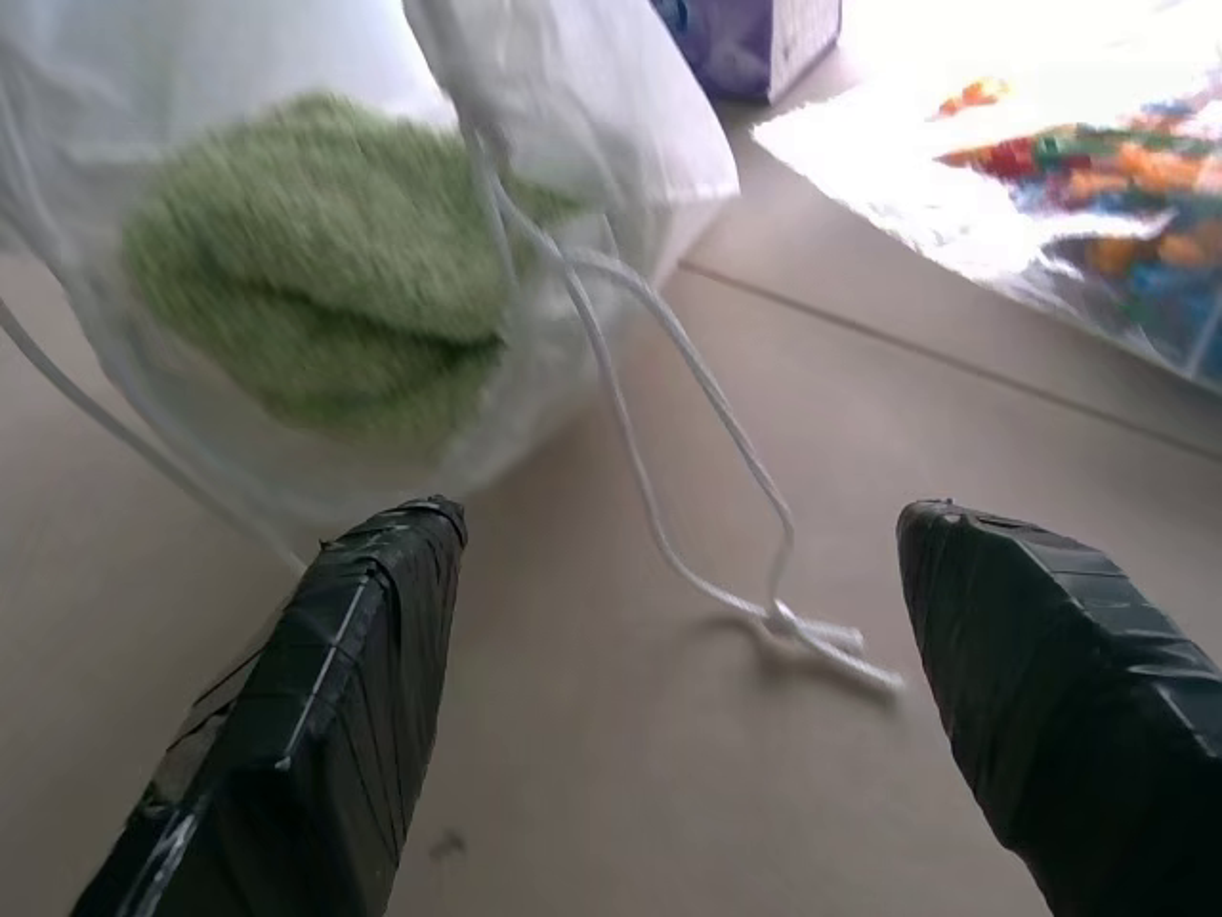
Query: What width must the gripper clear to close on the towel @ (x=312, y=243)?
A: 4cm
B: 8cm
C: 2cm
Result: B
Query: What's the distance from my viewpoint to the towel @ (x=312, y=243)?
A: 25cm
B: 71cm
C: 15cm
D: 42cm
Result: C
